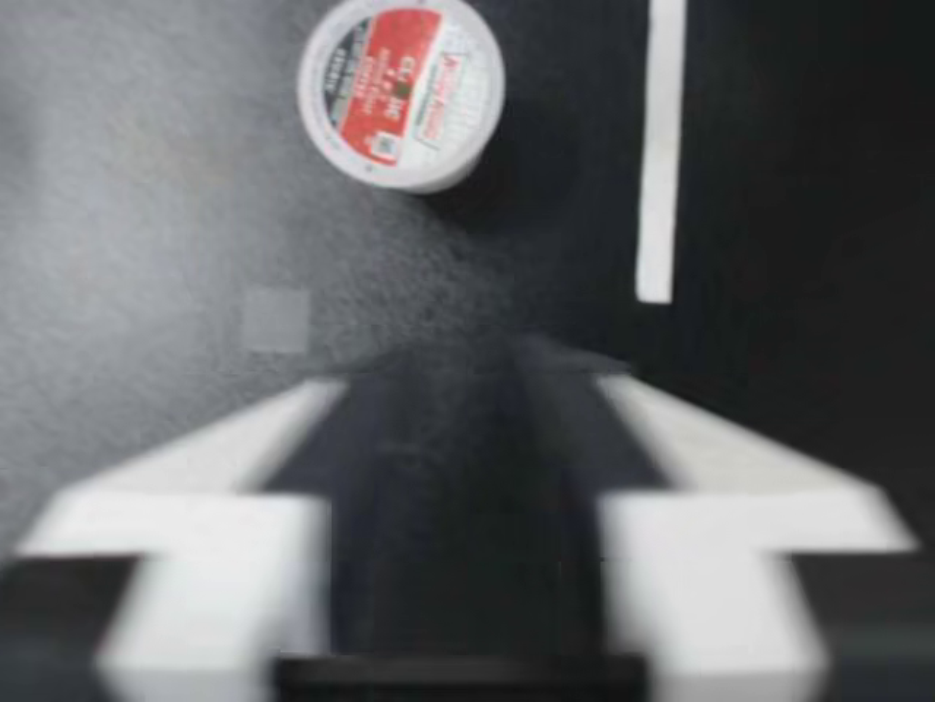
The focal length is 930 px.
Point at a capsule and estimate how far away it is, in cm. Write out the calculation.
Position in the image: (402, 91)
Edge pixels: (298, 97), (503, 97)
Size in pixels = 503 - 298 = 205 px
Real size ≈ 5.0 cm
Distance = focal length · real size / size in pixels = 930 · 5.0 / 205 = 22.7 cm
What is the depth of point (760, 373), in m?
0.252
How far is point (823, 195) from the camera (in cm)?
25.2
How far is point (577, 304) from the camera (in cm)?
25.7
